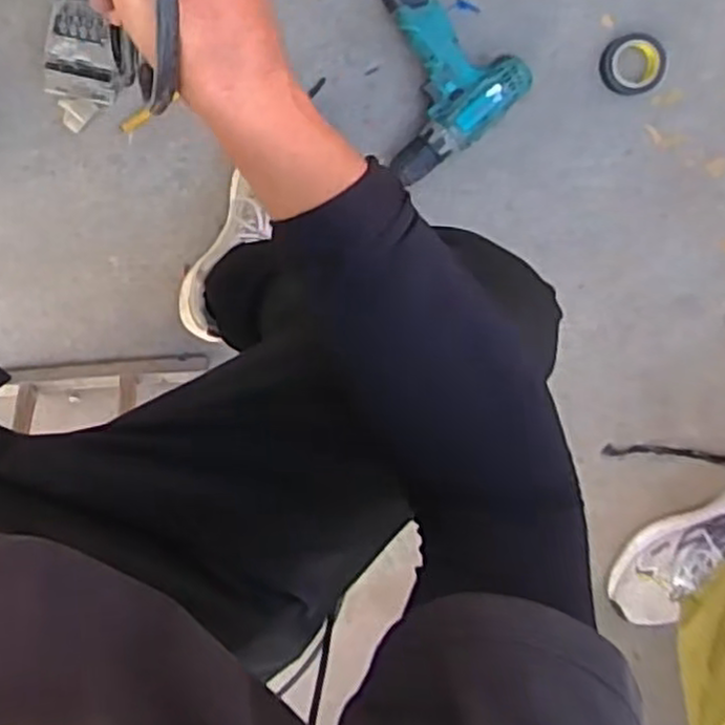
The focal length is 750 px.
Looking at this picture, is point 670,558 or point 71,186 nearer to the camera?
point 71,186

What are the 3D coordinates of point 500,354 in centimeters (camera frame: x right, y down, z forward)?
(6.0, -0.6, 36.6)

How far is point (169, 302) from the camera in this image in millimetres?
877

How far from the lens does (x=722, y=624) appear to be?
91.0 centimetres

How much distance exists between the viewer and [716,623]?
3.019 ft

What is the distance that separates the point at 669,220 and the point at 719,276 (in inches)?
3.79

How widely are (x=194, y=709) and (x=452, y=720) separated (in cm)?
9.7

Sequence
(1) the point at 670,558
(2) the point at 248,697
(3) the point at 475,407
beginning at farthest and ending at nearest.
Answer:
(1) the point at 670,558, (3) the point at 475,407, (2) the point at 248,697

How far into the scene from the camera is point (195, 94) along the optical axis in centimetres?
27.3

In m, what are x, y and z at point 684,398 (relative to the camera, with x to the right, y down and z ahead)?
(0.383, 0.033, 1.039)

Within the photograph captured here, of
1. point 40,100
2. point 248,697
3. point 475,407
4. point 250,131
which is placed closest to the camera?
point 250,131

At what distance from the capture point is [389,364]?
0.356 m

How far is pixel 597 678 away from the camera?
31.8cm

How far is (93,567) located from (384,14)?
2.277 feet

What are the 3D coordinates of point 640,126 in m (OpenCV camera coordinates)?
(0.313, -0.279, 0.919)

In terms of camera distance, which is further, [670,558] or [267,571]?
[670,558]

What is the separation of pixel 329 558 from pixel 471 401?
210mm

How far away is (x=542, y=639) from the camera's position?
317 mm

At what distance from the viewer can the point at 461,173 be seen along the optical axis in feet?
2.977

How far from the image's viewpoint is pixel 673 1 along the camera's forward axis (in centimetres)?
89.0

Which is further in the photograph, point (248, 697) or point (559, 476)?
point (559, 476)

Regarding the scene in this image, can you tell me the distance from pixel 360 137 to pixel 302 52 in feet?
0.391

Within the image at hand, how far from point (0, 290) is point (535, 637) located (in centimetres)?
74.3
